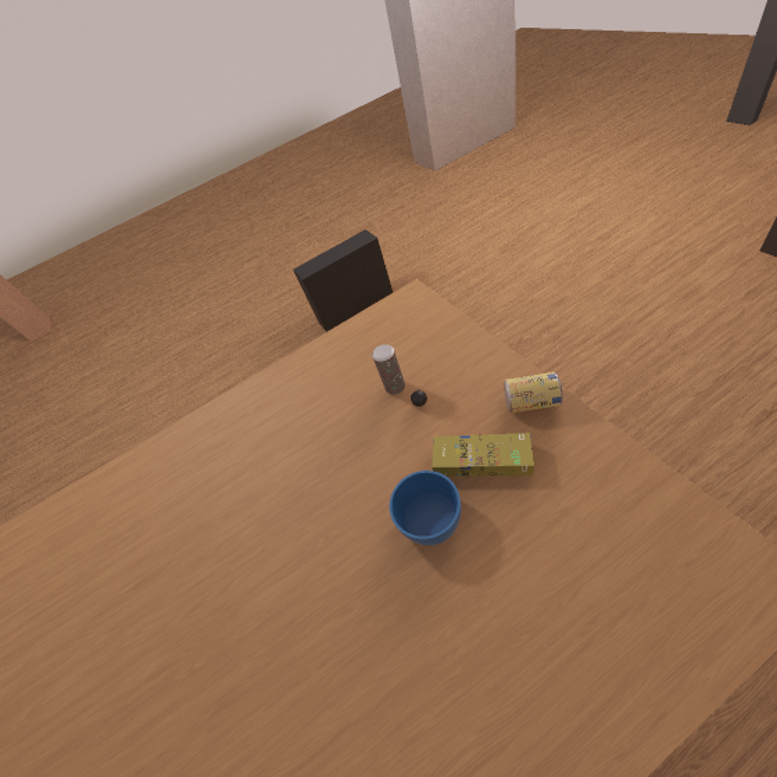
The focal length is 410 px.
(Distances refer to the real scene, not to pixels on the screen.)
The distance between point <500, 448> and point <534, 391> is 14.5 cm.
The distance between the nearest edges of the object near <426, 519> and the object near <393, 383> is 26.0 cm.
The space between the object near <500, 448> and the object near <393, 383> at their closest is 18.2 cm.
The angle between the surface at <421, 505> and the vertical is 90 degrees.
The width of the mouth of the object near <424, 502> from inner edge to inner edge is 12.4 cm.
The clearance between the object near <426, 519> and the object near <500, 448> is 2.2 cm.
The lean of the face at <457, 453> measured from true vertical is 90 degrees.
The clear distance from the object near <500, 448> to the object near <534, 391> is 6.2 cm.
